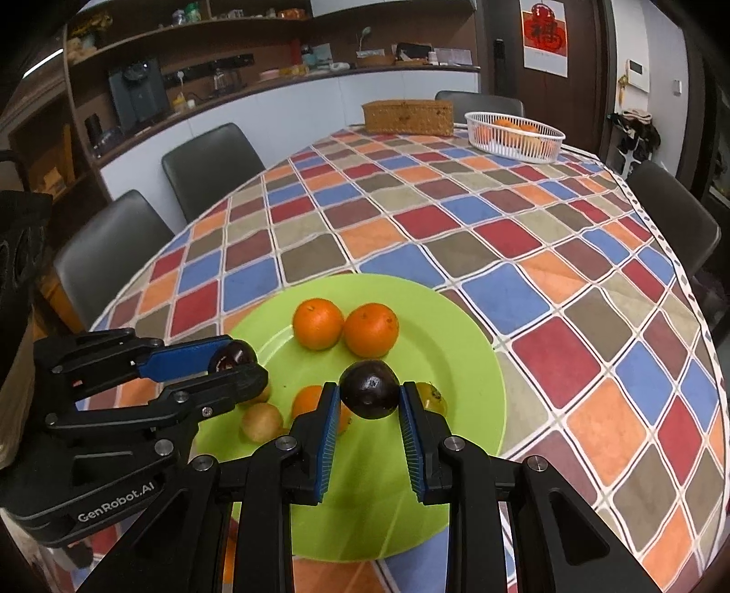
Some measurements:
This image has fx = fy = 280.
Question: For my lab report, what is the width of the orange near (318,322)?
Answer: About 3.9 centimetres.

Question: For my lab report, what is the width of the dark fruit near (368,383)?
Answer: About 2.5 centimetres.

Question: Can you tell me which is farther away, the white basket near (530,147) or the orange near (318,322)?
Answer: The white basket.

